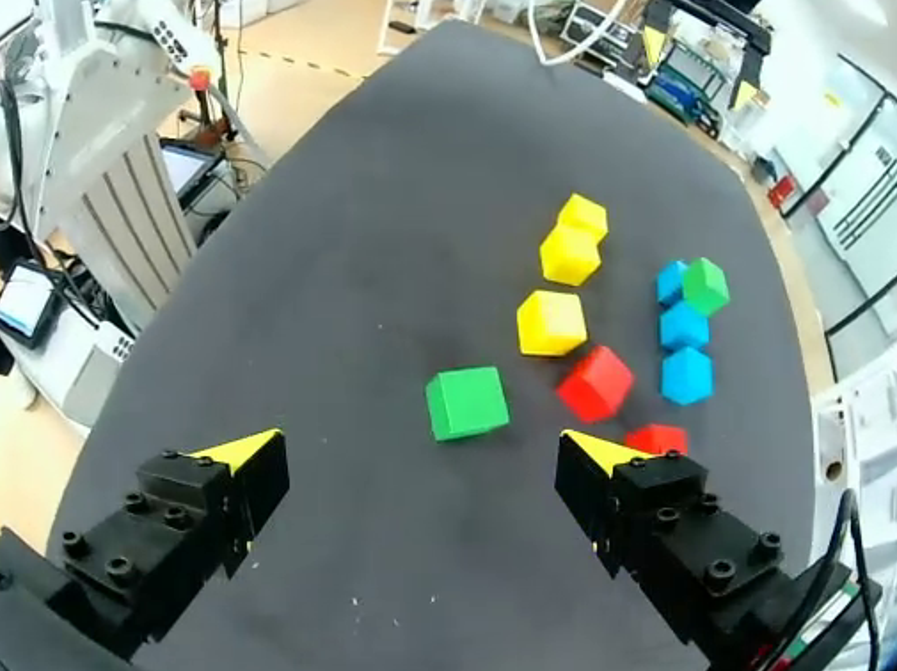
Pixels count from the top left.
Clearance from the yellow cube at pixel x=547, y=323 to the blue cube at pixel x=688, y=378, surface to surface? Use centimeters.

9.1

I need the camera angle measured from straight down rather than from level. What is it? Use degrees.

30

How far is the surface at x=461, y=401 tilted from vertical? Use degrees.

89

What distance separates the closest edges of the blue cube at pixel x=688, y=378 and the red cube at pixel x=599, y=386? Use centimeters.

5.8

